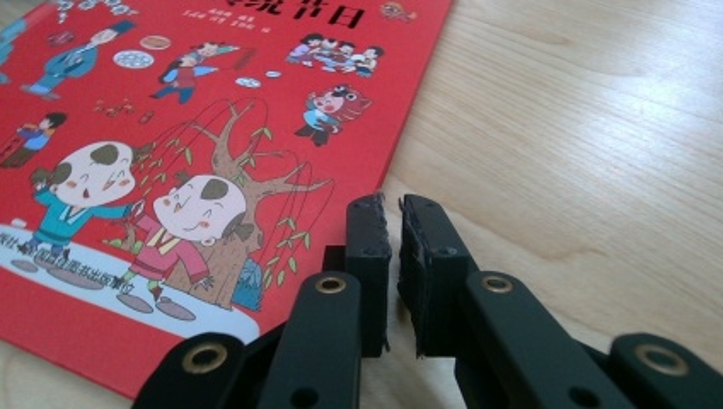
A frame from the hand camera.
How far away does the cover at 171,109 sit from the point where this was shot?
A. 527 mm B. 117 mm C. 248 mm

B

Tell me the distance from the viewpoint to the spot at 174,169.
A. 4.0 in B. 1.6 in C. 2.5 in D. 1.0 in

A

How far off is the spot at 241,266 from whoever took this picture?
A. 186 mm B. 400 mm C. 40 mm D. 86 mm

D

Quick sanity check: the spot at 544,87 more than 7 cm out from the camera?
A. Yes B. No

A

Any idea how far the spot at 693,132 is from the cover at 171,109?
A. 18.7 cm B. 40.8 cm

A

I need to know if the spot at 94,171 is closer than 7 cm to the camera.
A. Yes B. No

B

